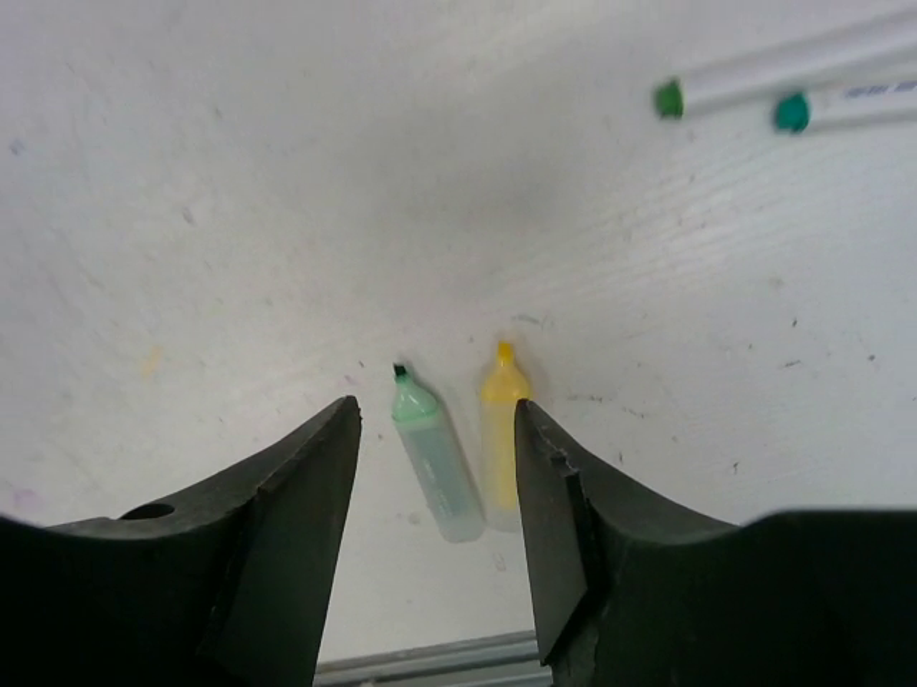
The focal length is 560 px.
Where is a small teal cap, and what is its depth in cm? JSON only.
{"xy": [791, 113], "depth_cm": 18.3}
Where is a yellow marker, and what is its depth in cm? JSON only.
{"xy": [505, 387], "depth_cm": 24.0}
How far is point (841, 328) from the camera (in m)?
0.216
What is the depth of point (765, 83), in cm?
18.3
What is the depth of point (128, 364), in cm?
28.2
